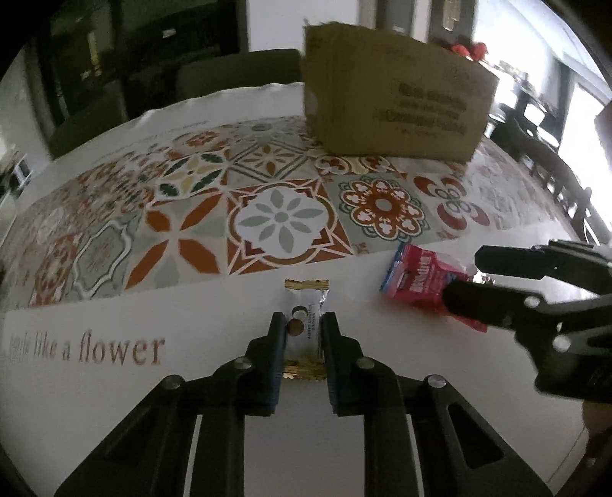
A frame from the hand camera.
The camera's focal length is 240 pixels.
point column 458, row 286 depth from viewpoint (cm):
10
d(point column 479, row 406, point column 212, row 326) (cm):
17
depth at point column 425, row 216 (cm):
19
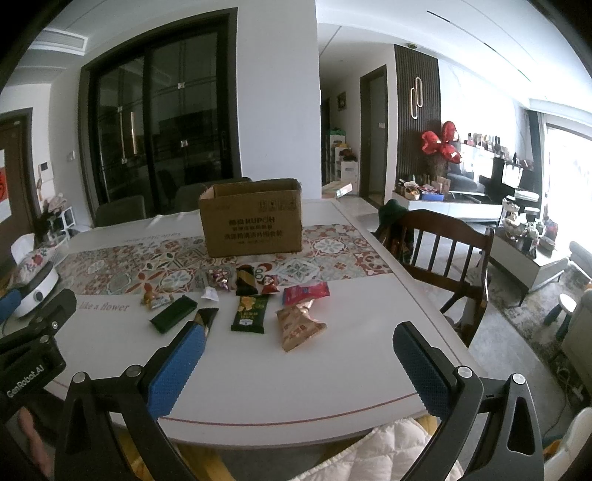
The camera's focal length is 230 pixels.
point column 437, row 164 depth from viewpoint (cm):
224
d(point column 423, row 103, point column 435, row 178) (cm):
96
depth at point column 276, row 350 (cm):
29
